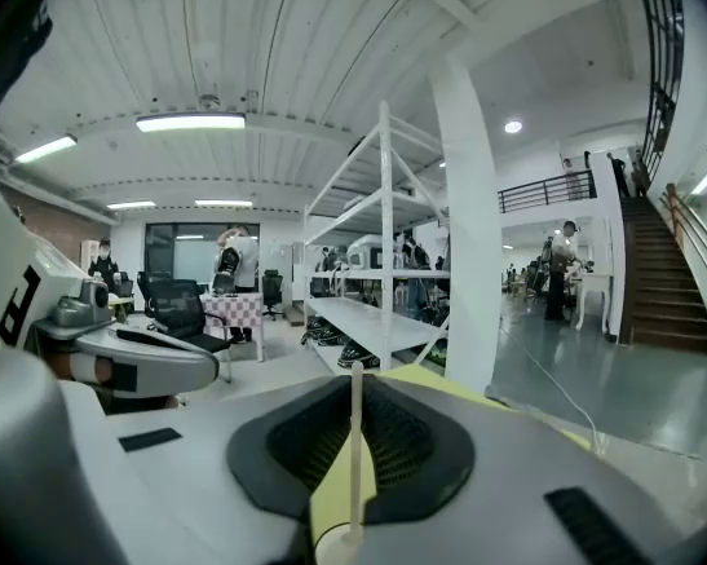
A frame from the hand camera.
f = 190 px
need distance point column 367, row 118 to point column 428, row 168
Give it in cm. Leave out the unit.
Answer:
128
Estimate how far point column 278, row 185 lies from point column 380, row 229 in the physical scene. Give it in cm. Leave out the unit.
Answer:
302
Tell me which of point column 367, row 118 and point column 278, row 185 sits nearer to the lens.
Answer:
point column 367, row 118
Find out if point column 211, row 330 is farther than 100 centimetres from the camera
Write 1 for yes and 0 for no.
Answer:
1
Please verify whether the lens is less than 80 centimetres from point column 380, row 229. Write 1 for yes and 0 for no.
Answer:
0
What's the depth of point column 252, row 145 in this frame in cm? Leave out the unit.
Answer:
232
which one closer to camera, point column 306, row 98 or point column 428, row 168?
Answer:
point column 428, row 168
